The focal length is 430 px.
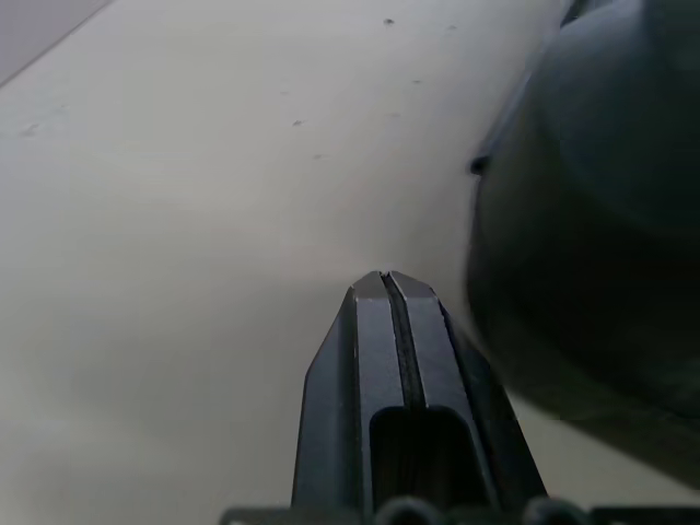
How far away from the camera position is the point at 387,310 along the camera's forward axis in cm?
7.2

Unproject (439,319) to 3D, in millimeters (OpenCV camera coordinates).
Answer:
(15, 9, 71)

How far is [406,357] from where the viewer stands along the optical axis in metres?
0.07

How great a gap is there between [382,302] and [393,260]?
0.098 ft

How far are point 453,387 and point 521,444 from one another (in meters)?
0.01

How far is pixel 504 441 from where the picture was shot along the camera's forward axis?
58 mm

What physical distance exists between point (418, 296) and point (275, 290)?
42 millimetres

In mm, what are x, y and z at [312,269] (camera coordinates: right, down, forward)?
(-9, 1, 106)

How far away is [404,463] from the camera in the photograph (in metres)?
0.06

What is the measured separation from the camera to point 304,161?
0.406 feet

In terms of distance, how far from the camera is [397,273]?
0.08 m

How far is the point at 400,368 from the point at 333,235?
54mm

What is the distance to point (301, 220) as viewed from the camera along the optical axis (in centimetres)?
11.4

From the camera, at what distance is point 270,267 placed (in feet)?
0.35

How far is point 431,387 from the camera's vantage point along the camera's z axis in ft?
0.20

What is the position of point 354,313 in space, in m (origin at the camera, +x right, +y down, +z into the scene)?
(0.001, 0.008, 0.072)
